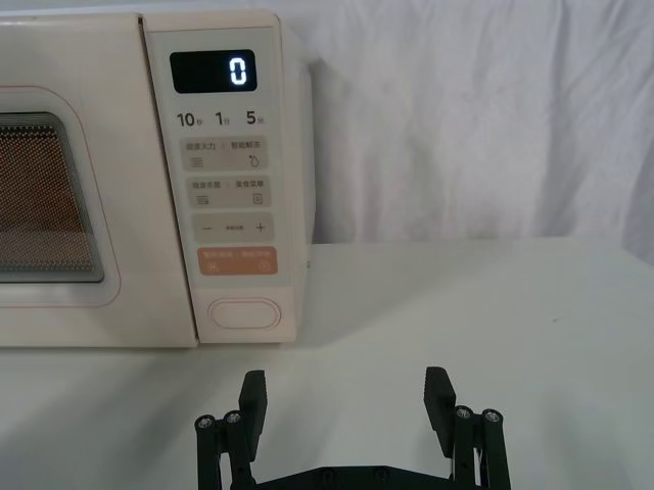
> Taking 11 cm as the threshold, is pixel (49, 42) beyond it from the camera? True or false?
true
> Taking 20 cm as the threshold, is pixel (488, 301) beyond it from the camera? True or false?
true
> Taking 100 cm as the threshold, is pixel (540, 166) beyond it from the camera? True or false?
false
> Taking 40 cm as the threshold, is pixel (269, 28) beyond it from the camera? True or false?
false
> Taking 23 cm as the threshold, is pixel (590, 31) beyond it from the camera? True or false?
true
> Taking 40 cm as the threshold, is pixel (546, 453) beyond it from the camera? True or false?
false
